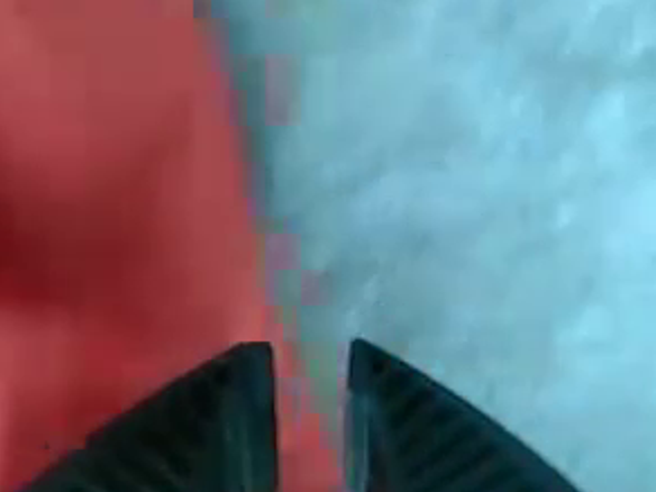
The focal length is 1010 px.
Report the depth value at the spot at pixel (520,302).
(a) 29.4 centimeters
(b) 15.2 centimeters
b
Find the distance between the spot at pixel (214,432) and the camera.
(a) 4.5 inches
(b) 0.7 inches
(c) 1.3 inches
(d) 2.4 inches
a
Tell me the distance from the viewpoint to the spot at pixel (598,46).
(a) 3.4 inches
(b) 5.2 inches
b
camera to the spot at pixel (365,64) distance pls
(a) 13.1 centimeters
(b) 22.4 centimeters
a
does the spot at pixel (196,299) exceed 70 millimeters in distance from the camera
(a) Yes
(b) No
a
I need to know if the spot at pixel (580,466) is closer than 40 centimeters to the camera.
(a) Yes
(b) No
a
